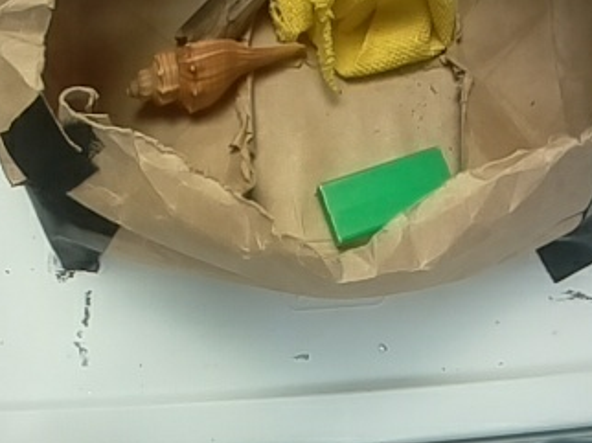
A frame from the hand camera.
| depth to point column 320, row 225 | 30 cm |
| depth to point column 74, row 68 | 31 cm |
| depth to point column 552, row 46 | 31 cm |
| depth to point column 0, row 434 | 28 cm |
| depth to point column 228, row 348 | 29 cm |
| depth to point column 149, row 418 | 28 cm |
